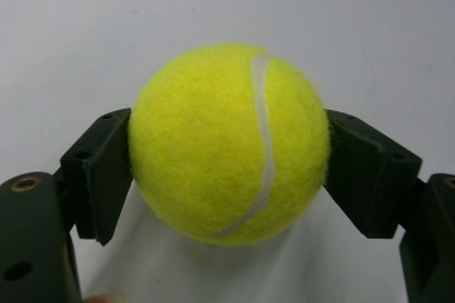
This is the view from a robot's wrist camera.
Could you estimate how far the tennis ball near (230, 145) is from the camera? 2.9 inches
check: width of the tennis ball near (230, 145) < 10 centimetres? yes
